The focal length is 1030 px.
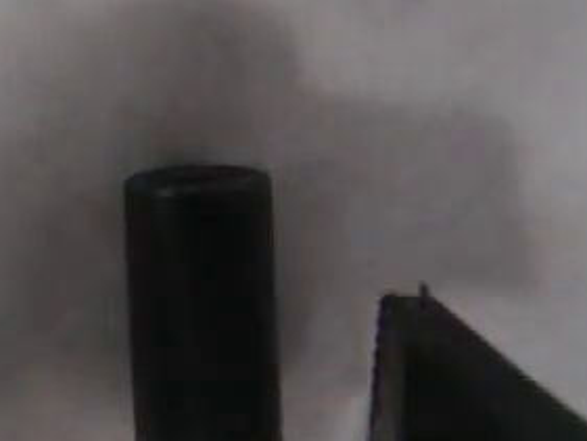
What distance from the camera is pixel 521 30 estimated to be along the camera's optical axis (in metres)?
0.13

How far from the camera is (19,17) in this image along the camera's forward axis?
113 millimetres

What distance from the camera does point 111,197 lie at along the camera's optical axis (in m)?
0.12

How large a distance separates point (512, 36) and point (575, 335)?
1.54 inches

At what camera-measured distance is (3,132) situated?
116 millimetres

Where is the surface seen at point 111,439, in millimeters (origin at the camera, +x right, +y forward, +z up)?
(-22, 129, -27)

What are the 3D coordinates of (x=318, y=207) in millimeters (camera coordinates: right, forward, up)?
(3, 127, 2)

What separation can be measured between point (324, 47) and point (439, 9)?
0.01 meters

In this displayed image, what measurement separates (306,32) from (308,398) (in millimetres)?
45

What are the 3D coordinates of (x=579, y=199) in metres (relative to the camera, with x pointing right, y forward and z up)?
(0.035, 0.135, 0.003)

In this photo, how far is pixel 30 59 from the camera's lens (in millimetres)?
115

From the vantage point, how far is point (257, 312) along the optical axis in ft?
0.39

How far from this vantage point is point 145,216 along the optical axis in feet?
0.38

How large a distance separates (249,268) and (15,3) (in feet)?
0.13

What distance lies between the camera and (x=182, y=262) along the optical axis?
115 mm

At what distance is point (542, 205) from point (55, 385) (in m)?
0.06

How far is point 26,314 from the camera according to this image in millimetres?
122

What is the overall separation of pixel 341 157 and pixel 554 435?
0.150 ft
